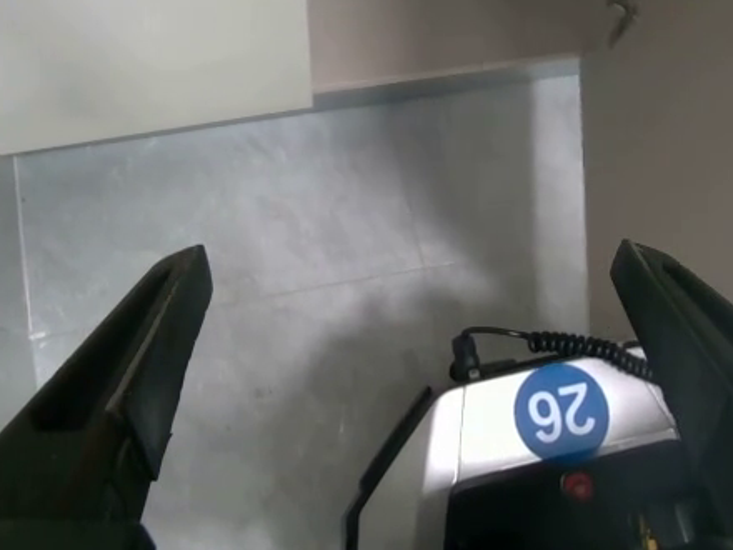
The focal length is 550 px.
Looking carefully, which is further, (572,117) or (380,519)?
(572,117)

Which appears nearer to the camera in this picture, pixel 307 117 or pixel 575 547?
pixel 575 547

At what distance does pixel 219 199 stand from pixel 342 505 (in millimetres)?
450

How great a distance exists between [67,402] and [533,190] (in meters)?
0.799

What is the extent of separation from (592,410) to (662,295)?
47.5 centimetres

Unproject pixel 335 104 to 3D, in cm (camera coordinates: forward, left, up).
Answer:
(75.3, 4.2, 23.4)

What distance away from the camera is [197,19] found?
46.3 centimetres

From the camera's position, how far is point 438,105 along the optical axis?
0.802 m

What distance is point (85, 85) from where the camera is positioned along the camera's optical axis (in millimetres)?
518

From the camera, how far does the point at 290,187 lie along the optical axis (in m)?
0.768

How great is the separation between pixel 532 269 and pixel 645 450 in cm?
34.0

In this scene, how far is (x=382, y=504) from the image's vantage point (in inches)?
20.39

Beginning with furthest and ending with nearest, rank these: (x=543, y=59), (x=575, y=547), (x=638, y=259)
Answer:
(x=543, y=59) > (x=575, y=547) > (x=638, y=259)

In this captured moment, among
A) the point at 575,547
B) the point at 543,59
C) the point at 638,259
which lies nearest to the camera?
the point at 638,259

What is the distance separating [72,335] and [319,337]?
33.4cm

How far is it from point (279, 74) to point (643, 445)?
533 mm

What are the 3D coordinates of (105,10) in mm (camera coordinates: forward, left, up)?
(432, 204, 207)

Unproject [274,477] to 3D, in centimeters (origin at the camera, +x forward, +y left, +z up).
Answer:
(72.6, 12.4, -27.2)

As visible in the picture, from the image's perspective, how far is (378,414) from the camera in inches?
29.57

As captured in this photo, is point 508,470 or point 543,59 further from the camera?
point 543,59

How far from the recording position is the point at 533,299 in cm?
81.6

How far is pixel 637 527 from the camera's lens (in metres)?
0.510

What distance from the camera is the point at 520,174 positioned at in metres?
0.817
